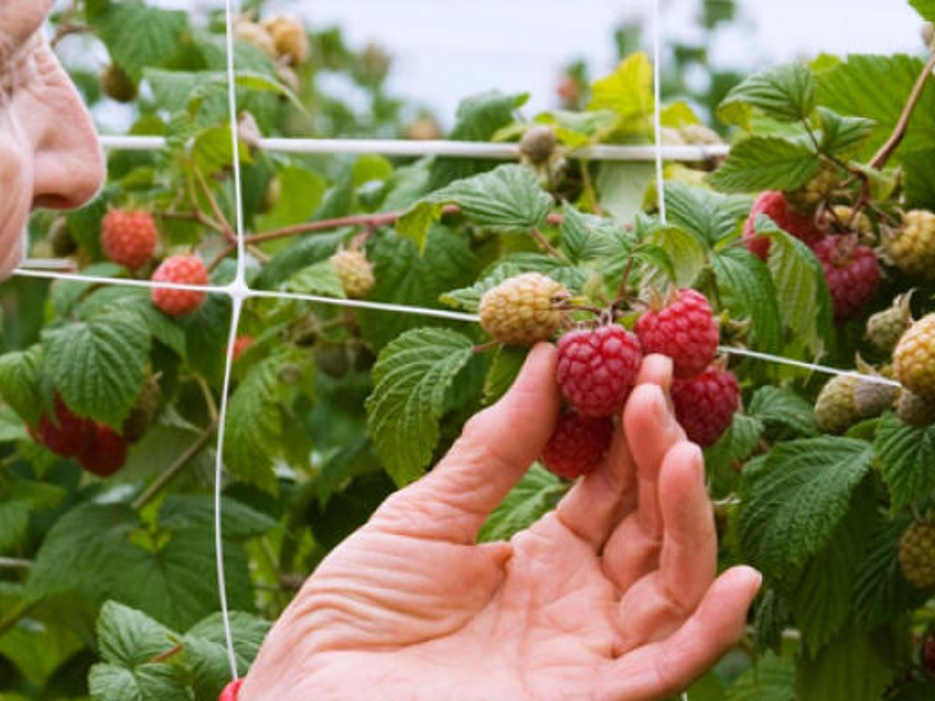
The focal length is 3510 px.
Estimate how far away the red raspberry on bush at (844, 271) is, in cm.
88.7
